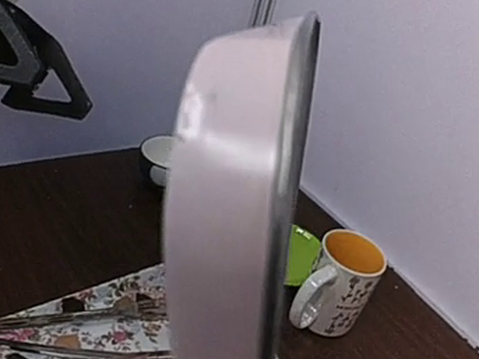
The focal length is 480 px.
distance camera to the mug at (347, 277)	536 millimeters
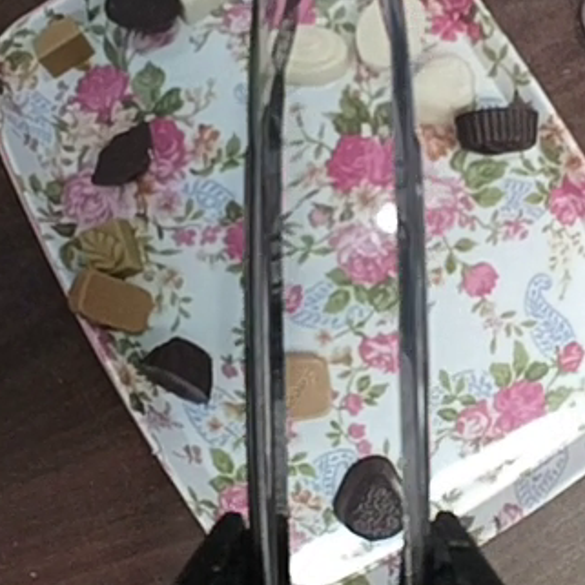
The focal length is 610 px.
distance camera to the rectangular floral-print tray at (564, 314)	251 millimeters
